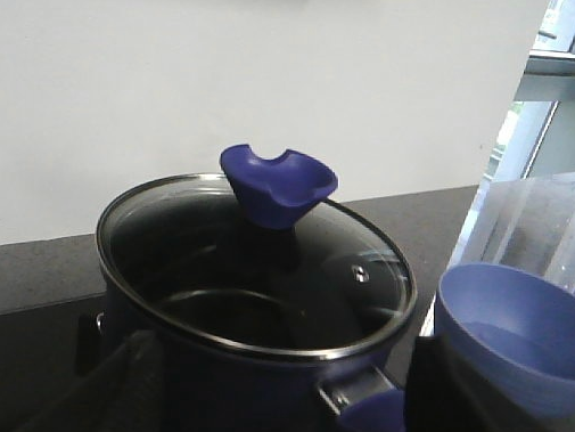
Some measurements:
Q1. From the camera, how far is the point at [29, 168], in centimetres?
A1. 48.1

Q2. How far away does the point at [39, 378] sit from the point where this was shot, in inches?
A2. 14.9

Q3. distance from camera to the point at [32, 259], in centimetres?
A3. 48.4

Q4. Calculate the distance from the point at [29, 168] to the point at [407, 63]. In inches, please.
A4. 16.6

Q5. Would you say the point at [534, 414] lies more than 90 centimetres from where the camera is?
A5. no

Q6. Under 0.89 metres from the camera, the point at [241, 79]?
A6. yes

